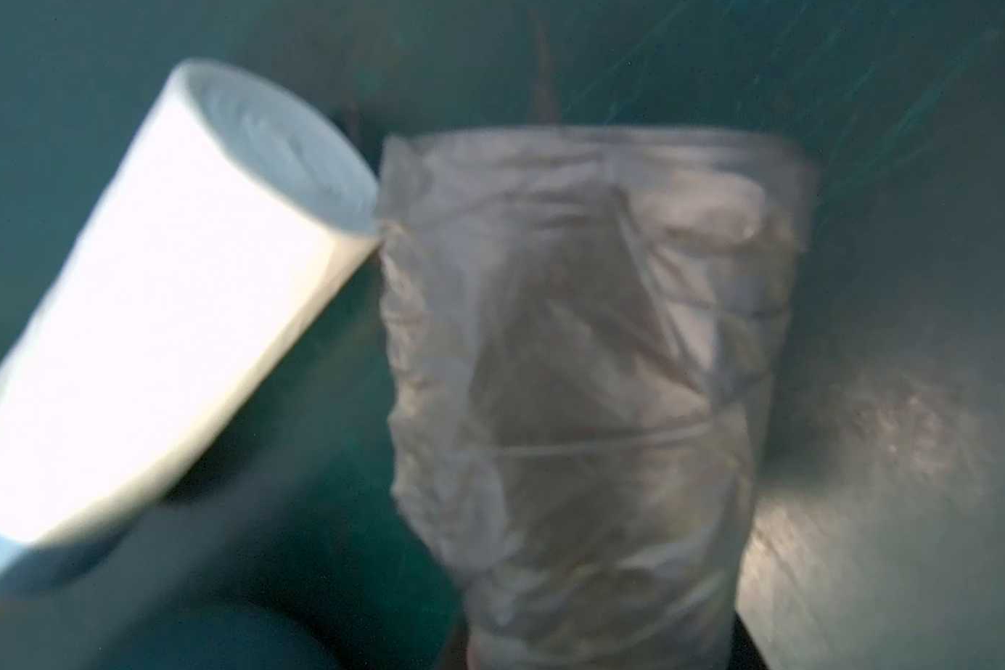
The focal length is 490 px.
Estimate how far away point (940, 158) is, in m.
0.097
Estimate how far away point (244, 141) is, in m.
0.099
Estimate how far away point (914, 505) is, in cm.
11.0
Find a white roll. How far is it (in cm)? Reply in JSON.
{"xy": [157, 315], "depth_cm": 10.8}
